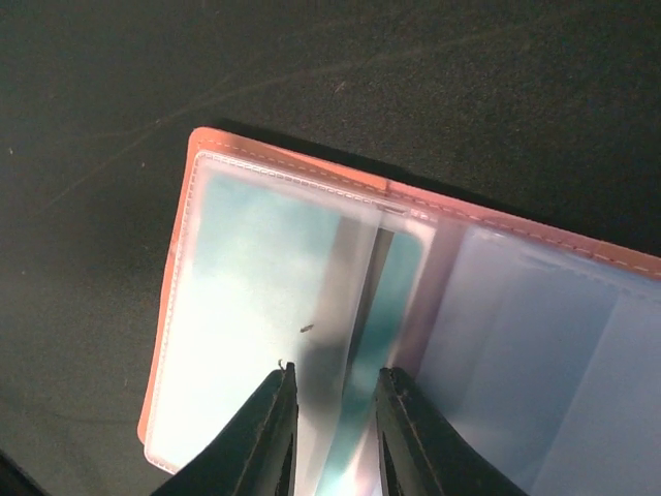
Kindly provide the distance between the spot at pixel (612, 299) and the spot at pixel (325, 29). Give it in inches. Roughly 3.4in in a straight line.
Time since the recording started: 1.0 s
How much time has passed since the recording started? 1.0 s
Can you measure the spot at (398, 284) to the spot at pixel (240, 386) (inches)? Roughly 2.1in.
what depth is the spot at pixel (612, 299) at
Give it in inches. Roughly 2.8in from the viewpoint.
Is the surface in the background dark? Yes, the background surface is dark.
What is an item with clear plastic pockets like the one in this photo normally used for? It is normally used for holding cards or papers so they can be seen and protected.
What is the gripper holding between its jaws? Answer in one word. Nothing
